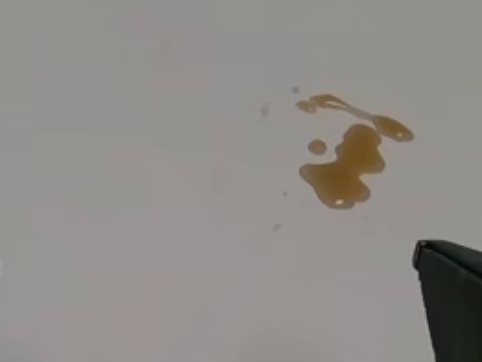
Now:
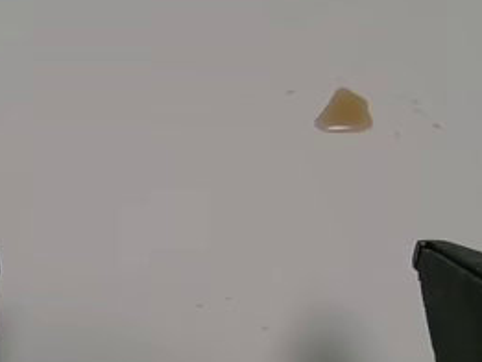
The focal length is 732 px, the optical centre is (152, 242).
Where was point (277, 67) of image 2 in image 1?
[262, 193]
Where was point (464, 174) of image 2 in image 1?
hidden
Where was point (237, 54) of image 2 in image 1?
[223, 180]
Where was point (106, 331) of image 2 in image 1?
out of view
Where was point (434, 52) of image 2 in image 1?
[411, 176]
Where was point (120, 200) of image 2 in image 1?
[112, 329]
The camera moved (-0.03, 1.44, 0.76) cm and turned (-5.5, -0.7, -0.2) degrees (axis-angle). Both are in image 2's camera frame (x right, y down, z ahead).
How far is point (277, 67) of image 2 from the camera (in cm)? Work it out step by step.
Match in image 1: (262, 193)
Lens distortion: small
Without the rotation = (262, 193) rotated by (5.5, 0.7, 0.2) degrees = (273, 122)
Disparity in y = 122 − 67 = 55 px
Pixels from centre = 122 − 242 = -120 px
Depth = (focal length × move down − pixels from centre × move ahead) ÷ disparity = (732 × 1.44 − (-120) × 0.76) ÷ 55 = (1054.08 − (-91.2)) ÷ 55 = 1145.28 ÷ 55 = 20.8 cm
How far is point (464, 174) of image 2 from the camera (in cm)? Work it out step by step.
Match in image 1: hidden, so can't triangulate
Estimated depth ≈ 18.8 cm
